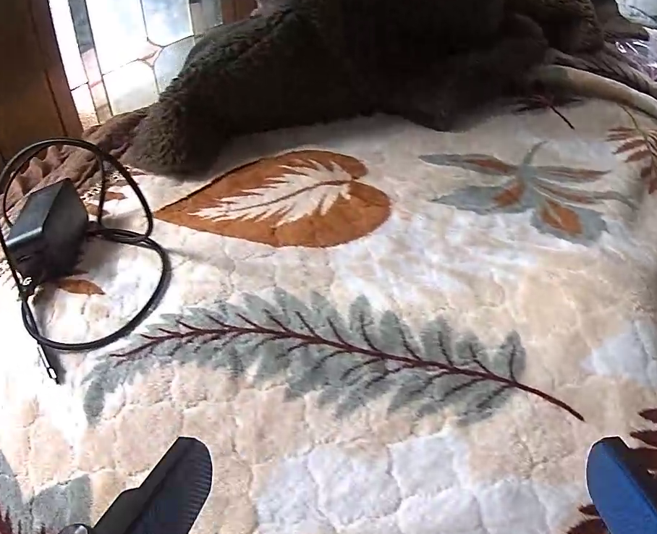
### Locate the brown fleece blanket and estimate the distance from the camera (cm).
x=370, y=32, 34.7 centimeters

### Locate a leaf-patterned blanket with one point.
x=398, y=323

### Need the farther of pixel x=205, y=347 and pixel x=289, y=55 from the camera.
pixel x=289, y=55

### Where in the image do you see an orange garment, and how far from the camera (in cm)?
can't see any orange garment

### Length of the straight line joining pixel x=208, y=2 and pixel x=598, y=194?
85.0 centimeters

